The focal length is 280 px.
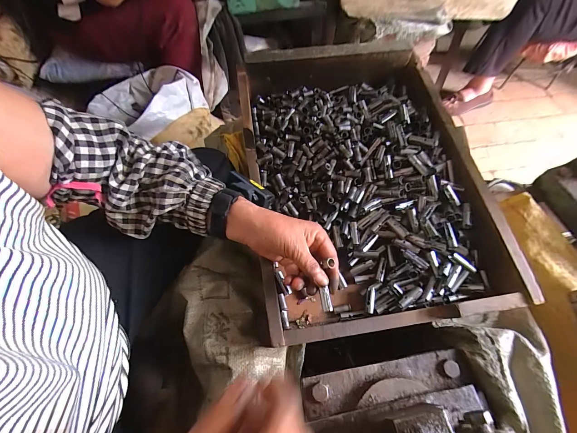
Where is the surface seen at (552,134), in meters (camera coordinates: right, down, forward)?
(1.082, -0.335, 1.144)

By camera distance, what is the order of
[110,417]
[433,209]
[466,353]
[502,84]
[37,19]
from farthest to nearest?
[502,84] → [37,19] → [433,209] → [466,353] → [110,417]

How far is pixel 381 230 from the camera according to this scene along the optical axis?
0.427 m

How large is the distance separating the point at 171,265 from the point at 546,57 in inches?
61.09

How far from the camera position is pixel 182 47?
0.886 metres

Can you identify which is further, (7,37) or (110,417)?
(7,37)

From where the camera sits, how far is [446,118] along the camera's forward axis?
1.487 feet

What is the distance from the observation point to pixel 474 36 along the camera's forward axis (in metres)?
1.346

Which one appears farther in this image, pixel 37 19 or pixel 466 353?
pixel 37 19

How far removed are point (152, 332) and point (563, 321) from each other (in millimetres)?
723

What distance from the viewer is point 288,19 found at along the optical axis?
33.21 inches

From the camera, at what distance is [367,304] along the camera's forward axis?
39.8 cm

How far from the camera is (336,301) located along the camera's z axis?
41.3 cm

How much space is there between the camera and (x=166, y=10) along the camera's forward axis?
0.791 meters

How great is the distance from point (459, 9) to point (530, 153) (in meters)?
0.627

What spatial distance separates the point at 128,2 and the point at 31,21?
0.314 meters

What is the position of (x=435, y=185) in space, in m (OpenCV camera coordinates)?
(0.225, -0.047, 0.426)

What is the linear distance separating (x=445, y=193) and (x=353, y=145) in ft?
0.505

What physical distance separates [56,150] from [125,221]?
11.7cm

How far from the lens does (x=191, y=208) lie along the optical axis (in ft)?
1.137

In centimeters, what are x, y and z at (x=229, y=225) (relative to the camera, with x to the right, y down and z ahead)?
(-7.5, 1.1, 35.3)

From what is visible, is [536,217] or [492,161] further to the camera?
[492,161]

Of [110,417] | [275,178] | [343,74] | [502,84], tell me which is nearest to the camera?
[110,417]
